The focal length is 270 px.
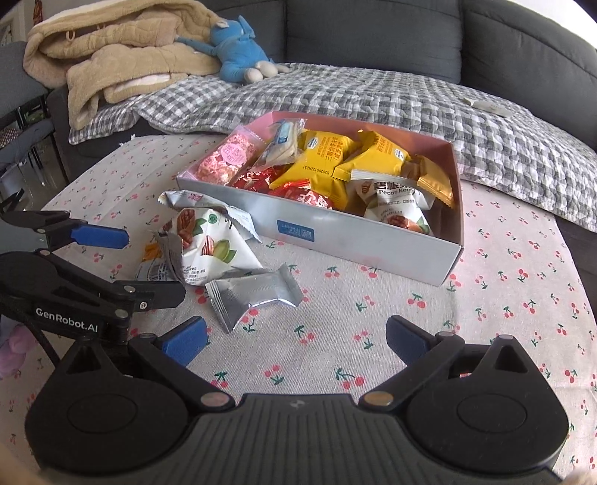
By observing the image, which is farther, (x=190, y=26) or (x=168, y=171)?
(x=190, y=26)

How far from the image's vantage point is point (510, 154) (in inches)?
10.98

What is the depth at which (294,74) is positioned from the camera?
0.61m

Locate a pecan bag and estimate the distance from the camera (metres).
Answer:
[205, 243], 0.170 metres

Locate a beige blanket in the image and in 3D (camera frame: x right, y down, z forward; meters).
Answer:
(111, 56), at (-0.529, -0.568, 0.509)

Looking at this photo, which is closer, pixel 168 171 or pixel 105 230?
pixel 105 230

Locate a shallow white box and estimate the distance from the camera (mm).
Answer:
(335,238), 208 mm

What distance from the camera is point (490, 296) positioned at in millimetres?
186

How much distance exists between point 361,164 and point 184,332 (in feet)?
0.68

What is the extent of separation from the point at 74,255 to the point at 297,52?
84.0 cm

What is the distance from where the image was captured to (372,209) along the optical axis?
21.9 cm

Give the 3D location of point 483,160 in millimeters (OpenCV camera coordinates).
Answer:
(246, -121, 289)

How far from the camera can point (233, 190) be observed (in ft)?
0.72

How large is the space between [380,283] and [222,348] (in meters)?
0.12

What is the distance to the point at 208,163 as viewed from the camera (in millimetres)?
242

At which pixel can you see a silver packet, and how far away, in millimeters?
[253,294], 177 millimeters

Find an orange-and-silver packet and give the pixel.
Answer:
(150,261)

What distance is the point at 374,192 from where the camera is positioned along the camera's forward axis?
20.9 cm

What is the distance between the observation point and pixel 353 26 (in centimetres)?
60.9

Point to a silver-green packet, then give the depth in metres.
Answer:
(186, 197), 0.204 metres

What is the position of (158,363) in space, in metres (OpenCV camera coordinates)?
(-0.039, 0.031, 0.067)

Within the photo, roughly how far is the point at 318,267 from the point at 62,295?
176 mm

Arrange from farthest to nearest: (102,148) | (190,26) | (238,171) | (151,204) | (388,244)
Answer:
1. (190,26)
2. (102,148)
3. (151,204)
4. (238,171)
5. (388,244)
